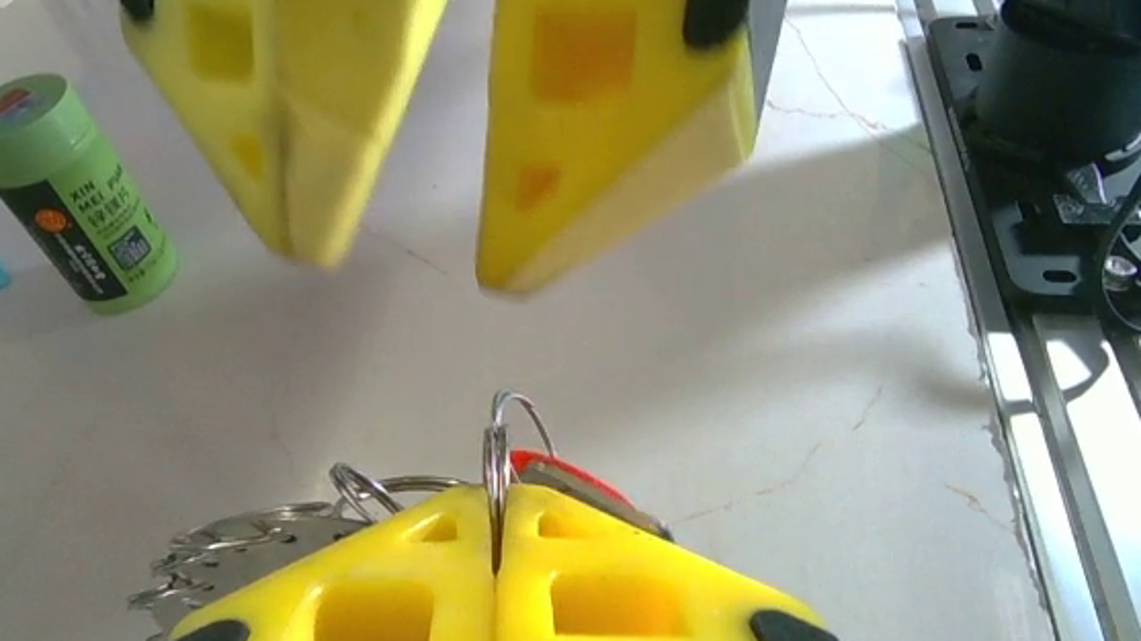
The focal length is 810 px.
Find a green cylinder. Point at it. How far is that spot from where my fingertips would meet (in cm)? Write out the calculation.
Where the fingertips would meet: at (500, 532), depth ≈ 9.4 cm
Green cylinder: at (31, 140), depth ≈ 32.2 cm
Forward = object depth - fingertip depth = 32.2 - 9.4 = 22.8 cm
Right of the fingertips ≈ -18.5 cm
Down from the fingertips ≈ -7.2 cm
Distance = √(forward² + right² + down²) = √(22.8² + (-18.5)² + (-7.2)²) = 30.2 cm
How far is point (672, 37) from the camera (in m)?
0.077
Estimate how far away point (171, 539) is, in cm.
29.4
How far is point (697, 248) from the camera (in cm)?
35.3
